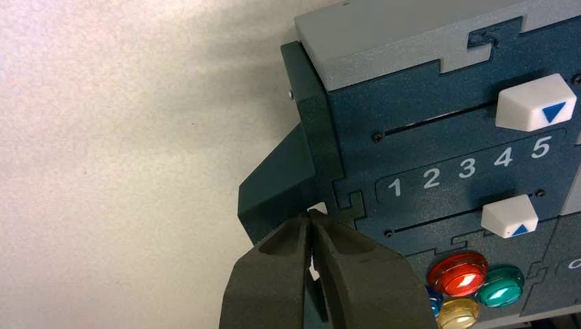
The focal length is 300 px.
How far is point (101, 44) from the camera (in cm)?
15.1
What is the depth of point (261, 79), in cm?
17.1
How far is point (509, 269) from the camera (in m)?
0.17
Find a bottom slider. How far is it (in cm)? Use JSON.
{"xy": [511, 215], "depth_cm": 12.2}
